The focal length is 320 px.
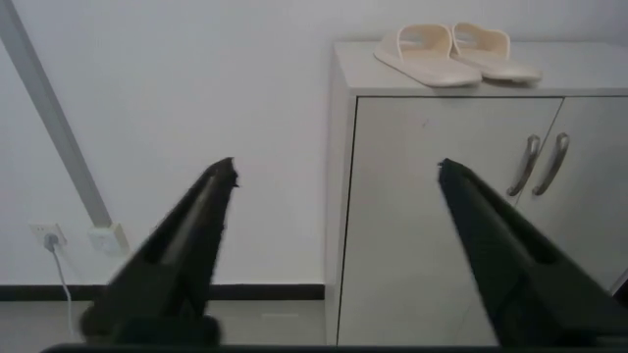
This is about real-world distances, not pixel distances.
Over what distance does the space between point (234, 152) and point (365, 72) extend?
350 millimetres

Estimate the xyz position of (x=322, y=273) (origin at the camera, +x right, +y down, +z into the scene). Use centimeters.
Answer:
(2.3, 23.5, 81.2)

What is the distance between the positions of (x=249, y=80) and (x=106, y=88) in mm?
254

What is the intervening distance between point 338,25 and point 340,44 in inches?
1.58

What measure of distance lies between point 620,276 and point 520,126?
0.378 metres

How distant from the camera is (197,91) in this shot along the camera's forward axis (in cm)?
56.9

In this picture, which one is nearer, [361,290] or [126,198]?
[361,290]

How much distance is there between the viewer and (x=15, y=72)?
534mm

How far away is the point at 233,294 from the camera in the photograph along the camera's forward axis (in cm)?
83.0

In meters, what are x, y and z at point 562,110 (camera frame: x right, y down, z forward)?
(0.277, -0.079, 0.348)

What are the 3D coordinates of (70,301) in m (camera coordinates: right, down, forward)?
(-0.624, 0.309, 0.805)

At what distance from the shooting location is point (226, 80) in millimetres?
563

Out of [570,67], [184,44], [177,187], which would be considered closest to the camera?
[570,67]

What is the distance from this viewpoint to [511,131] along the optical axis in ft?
1.172

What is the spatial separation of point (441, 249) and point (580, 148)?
0.211m

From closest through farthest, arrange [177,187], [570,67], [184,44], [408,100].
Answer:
[408,100]
[570,67]
[184,44]
[177,187]

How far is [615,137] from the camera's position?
372 mm

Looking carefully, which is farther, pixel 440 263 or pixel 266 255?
pixel 266 255

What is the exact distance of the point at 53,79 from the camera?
547mm

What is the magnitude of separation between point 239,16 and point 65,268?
735 mm

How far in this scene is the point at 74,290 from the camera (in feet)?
2.640

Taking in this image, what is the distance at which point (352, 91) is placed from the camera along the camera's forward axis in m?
0.319

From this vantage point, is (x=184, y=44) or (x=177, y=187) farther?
(x=177, y=187)
